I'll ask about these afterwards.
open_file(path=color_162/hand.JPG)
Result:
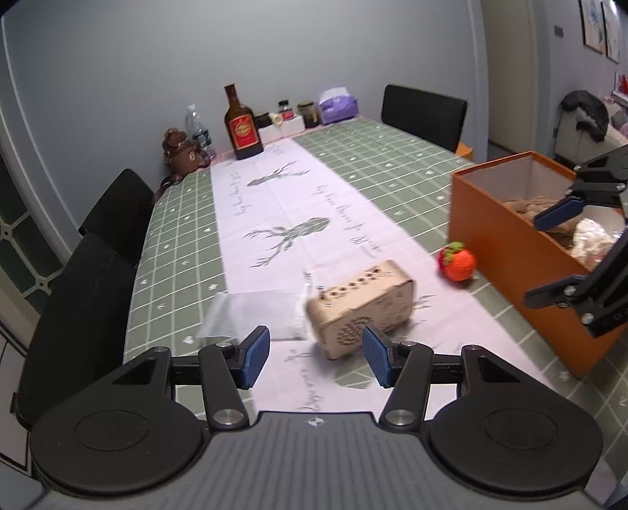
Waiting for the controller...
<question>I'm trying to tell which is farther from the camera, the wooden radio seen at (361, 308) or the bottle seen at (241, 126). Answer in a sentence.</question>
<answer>Checking the wooden radio seen at (361, 308) against the bottle seen at (241, 126), the farther from the camera turns out to be the bottle.</answer>
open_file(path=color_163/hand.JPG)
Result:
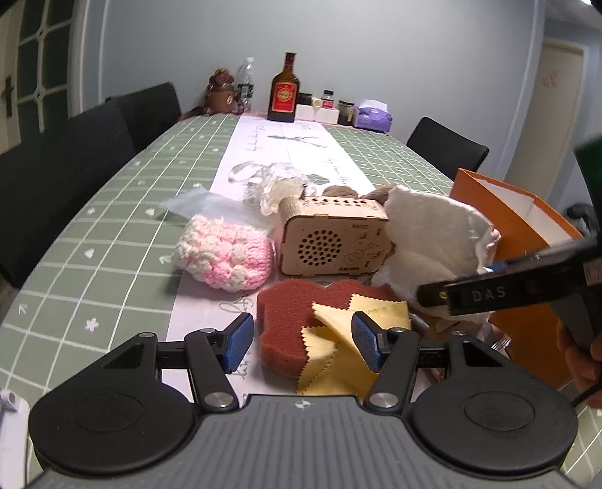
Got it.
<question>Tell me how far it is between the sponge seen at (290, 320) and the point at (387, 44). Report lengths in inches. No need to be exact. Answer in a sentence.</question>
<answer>The estimated distance from the point at (387, 44) to the sponge seen at (290, 320) is 47 inches.</answer>
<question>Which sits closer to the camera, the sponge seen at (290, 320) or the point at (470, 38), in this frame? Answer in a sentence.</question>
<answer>In this photo, of the sponge seen at (290, 320) and the point at (470, 38), the one closer to the camera is the sponge seen at (290, 320).</answer>
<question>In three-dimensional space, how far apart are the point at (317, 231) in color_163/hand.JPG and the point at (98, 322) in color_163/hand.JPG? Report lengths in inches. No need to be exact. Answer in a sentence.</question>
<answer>The direct distance between the point at (317, 231) in color_163/hand.JPG and the point at (98, 322) in color_163/hand.JPG works out to 8 inches.</answer>
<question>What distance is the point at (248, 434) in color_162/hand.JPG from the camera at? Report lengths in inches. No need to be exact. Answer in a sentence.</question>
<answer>The point at (248, 434) in color_162/hand.JPG sits 2 inches from the camera.</answer>
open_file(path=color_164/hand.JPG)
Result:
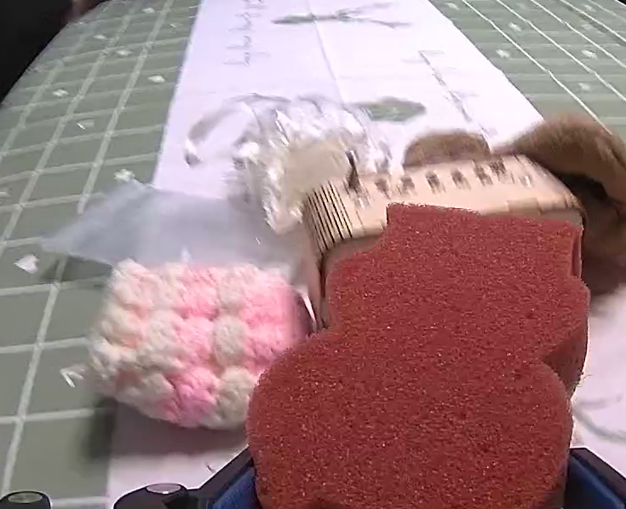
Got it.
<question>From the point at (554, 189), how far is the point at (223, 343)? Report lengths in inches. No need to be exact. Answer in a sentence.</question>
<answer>The distance from the point at (554, 189) to the point at (223, 343) is 6 inches.</answer>
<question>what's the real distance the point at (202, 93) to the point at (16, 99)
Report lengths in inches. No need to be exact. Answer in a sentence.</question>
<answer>The direct distance between the point at (202, 93) and the point at (16, 99) works out to 8 inches.</answer>
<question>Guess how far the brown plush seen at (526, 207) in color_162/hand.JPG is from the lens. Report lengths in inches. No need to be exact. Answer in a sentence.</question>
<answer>From where the picture was taken, the brown plush seen at (526, 207) in color_162/hand.JPG is about 14 inches away.</answer>
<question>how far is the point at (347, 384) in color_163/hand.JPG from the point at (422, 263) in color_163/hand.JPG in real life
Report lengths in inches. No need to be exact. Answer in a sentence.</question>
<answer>Measured point to point, the point at (422, 263) in color_163/hand.JPG and the point at (347, 384) in color_163/hand.JPG are 5 inches apart.</answer>
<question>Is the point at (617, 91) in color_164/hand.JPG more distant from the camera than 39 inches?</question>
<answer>no</answer>
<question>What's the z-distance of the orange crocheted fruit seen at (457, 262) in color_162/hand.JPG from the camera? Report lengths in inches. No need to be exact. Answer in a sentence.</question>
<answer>Seen from the camera, the orange crocheted fruit seen at (457, 262) in color_162/hand.JPG lies at a depth of 13 inches.</answer>
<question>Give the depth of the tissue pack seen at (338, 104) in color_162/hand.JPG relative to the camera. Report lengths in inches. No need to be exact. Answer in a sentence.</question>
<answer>From the lens, the tissue pack seen at (338, 104) in color_162/hand.JPG is about 38 inches away.</answer>
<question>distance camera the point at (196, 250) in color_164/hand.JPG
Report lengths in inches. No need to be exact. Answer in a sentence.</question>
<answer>From where the picture was taken, the point at (196, 250) in color_164/hand.JPG is about 14 inches away.</answer>
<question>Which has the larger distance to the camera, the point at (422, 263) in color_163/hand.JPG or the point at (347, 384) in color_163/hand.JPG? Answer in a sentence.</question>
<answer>Between the point at (422, 263) in color_163/hand.JPG and the point at (347, 384) in color_163/hand.JPG, the greater distance from the camera belongs to the point at (422, 263) in color_163/hand.JPG.</answer>
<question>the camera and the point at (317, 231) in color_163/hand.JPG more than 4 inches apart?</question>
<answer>yes</answer>
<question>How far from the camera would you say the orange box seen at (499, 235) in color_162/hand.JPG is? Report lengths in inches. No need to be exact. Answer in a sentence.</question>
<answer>The range from the camera to the orange box seen at (499, 235) in color_162/hand.JPG is 12 inches.</answer>
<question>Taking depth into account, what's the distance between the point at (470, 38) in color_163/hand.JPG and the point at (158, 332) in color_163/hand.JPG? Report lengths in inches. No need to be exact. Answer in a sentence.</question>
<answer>Between the point at (470, 38) in color_163/hand.JPG and the point at (158, 332) in color_163/hand.JPG, the distance is 61 inches.</answer>
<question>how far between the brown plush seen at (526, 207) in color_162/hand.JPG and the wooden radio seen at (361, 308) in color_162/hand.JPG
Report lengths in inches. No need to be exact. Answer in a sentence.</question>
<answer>The wooden radio seen at (361, 308) in color_162/hand.JPG lies at a distance from the brown plush seen at (526, 207) in color_162/hand.JPG of about 12 inches.</answer>
